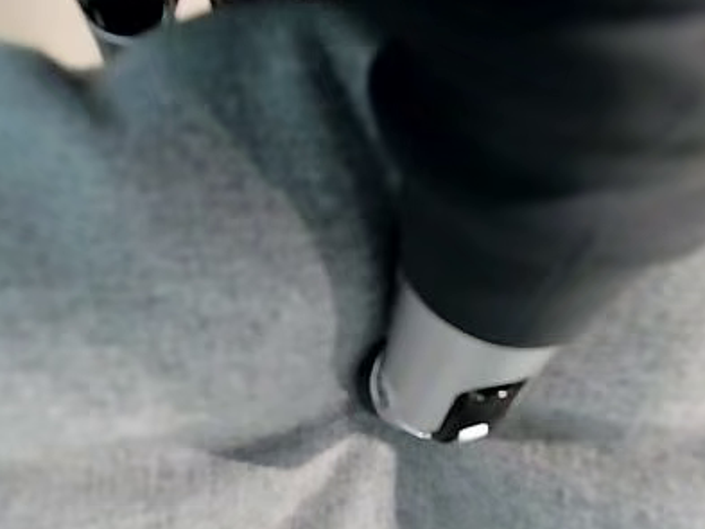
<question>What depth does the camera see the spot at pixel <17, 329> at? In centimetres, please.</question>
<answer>approx. 7.6 centimetres</answer>
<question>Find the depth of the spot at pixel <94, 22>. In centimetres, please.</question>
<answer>approx. 10.6 centimetres</answer>
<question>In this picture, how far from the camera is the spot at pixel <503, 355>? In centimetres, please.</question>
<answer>approx. 8.2 centimetres</answer>
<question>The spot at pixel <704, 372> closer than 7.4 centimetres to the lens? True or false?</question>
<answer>false</answer>
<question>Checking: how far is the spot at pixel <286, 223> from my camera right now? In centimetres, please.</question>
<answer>approx. 8.4 centimetres</answer>
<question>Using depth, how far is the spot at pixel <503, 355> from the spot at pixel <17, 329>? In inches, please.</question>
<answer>approx. 2.7 inches</answer>
